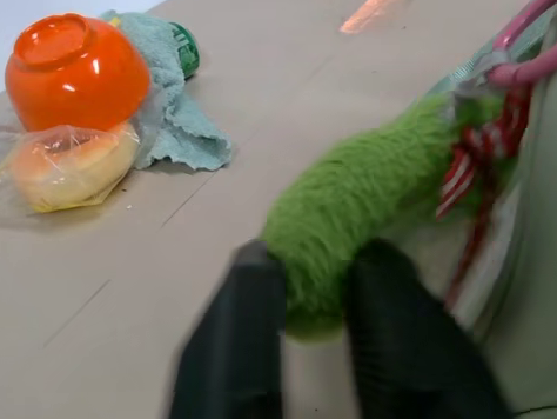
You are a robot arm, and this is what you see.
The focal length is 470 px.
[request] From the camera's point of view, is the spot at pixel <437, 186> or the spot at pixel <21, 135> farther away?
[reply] The spot at pixel <21, 135>
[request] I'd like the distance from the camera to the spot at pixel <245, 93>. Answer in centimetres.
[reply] 43.0 cm
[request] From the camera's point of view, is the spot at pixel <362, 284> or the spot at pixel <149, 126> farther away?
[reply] The spot at pixel <149, 126>
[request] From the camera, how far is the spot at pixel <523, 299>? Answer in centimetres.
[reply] 8.2 cm
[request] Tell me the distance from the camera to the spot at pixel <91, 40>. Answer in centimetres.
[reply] 33.3 cm
